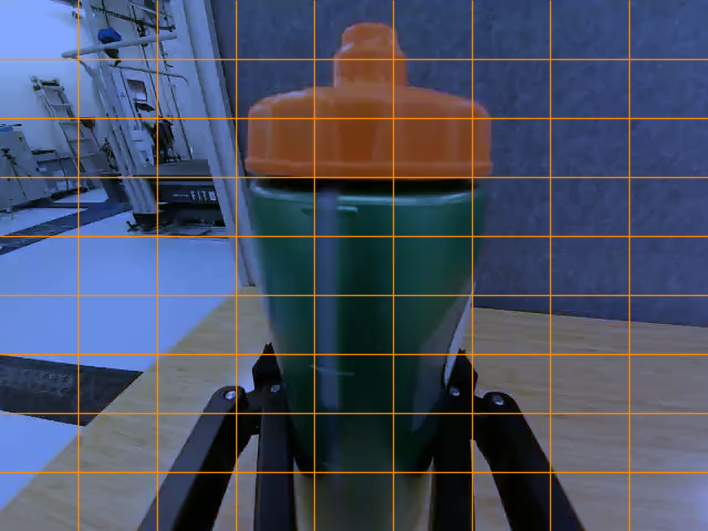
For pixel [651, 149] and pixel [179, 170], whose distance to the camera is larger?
Pixel [179, 170].
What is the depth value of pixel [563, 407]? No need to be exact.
26 centimeters.
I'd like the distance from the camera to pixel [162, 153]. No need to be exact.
475 centimeters.
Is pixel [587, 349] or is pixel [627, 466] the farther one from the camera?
Pixel [587, 349].
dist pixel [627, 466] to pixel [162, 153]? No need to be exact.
644 centimeters.
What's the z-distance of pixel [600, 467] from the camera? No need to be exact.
21 centimeters.
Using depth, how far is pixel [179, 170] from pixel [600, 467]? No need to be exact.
296 centimeters.
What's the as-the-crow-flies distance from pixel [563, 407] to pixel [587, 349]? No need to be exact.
12 centimeters.
